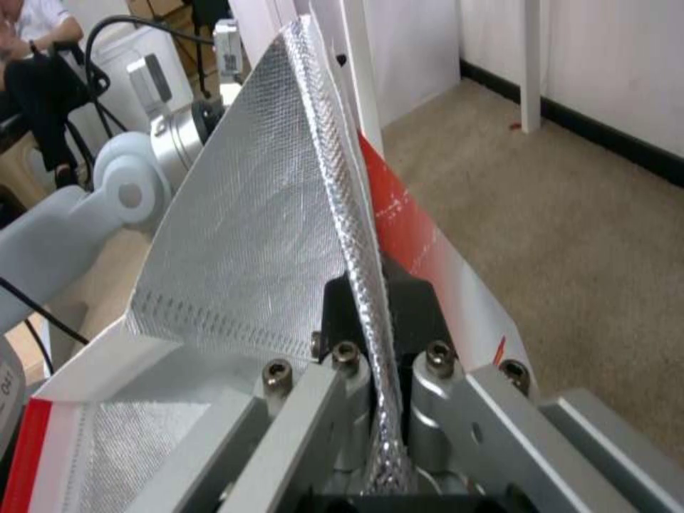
[request] i need the depth for point (635, 106)
[reply] 83.9 centimetres
[request] closer one? point (341, 356) / point (479, 259)
[reply] Point (341, 356)
[request] Depth estimate for point (513, 20), please.
[reply] 113.1 centimetres
[request] How far is point (578, 251) from where the picture was taken?
[reply] 78.3 centimetres
